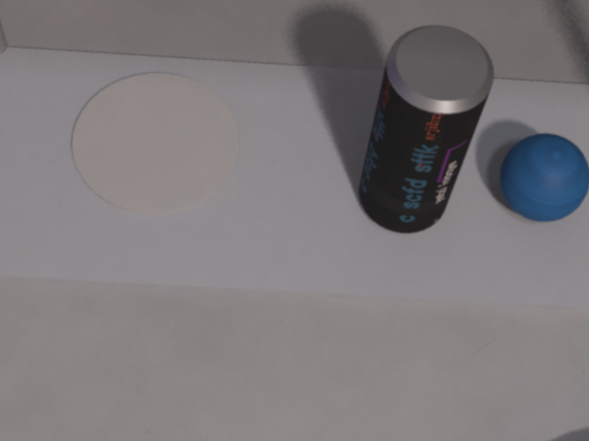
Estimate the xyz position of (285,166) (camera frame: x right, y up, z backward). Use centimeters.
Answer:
(-0.6, 3.2, -63.2)

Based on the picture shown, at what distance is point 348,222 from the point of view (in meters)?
0.616

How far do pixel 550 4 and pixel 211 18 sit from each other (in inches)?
9.11

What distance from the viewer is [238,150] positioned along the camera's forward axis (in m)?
0.636

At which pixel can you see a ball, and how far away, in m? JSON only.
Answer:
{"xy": [544, 177], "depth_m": 0.583}

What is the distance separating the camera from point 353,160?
637 millimetres

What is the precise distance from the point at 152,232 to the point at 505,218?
8.19 inches

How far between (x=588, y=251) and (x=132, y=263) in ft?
0.871

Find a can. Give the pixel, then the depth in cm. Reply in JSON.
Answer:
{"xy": [423, 126], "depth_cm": 51.2}

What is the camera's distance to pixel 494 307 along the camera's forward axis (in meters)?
0.602

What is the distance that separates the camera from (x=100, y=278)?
59.1 cm

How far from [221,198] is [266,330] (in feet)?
0.281

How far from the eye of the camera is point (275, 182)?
62.6cm

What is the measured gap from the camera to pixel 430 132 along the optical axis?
51.5cm

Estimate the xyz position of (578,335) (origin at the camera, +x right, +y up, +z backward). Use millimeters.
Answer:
(162, -66, -597)

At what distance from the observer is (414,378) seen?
58.0cm
